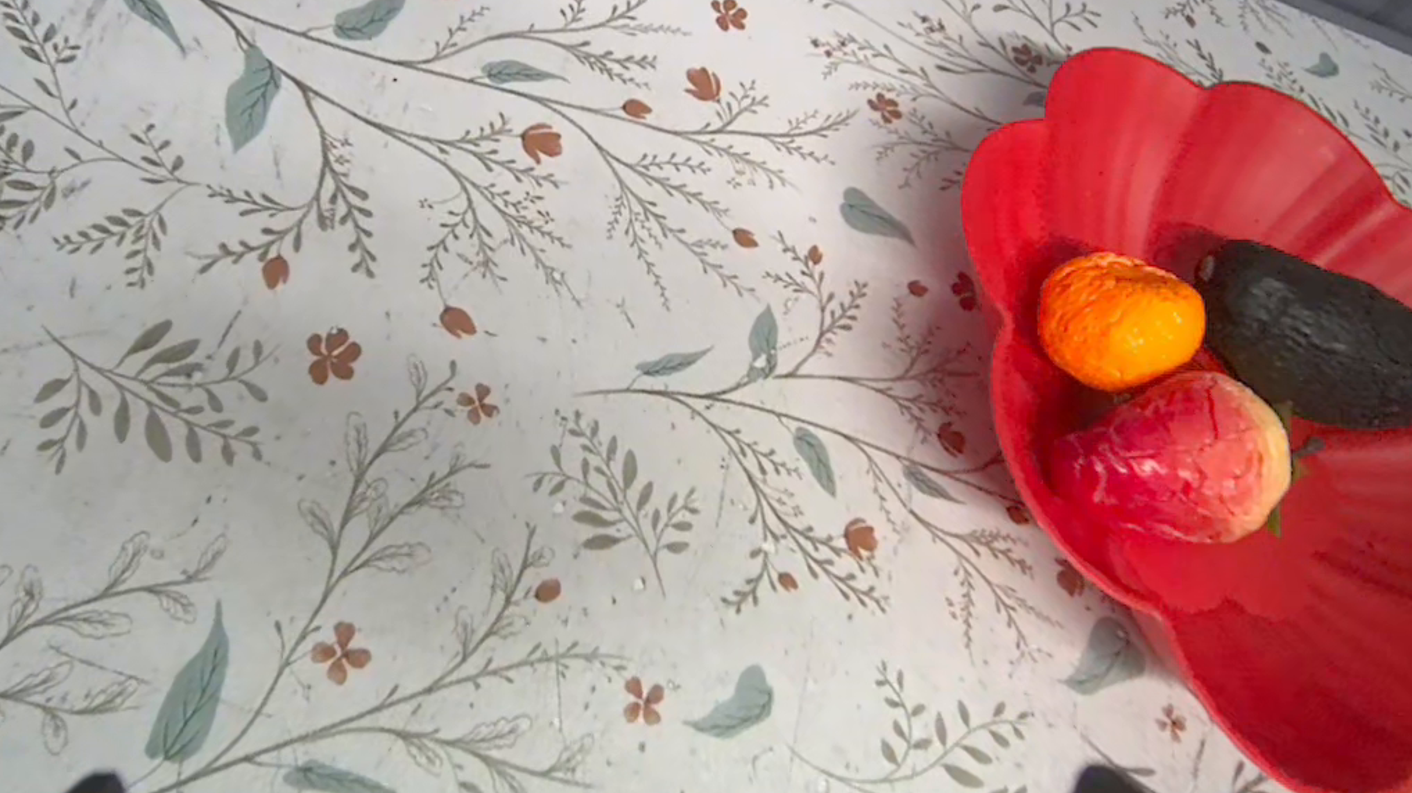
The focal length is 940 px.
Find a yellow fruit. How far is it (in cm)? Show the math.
Pixel: (1115, 309)
Opposite edges: (1096, 389), (1139, 261)
Apparent size = √((1139 − 1096)² + (389 − 261)²) = 135 px
Physical size ≈ 4.4 cm
Distance from the camera = focal length × physical size ÷ apparent size = 940 × 4.4 ÷ 135 = 30.6 cm
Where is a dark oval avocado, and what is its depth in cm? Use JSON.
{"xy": [1310, 333], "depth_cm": 33.5}
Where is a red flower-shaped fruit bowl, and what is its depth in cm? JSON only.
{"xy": [1384, 639], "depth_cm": 31.9}
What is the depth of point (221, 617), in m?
0.241
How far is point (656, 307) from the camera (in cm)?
31.7
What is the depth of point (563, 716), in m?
0.253
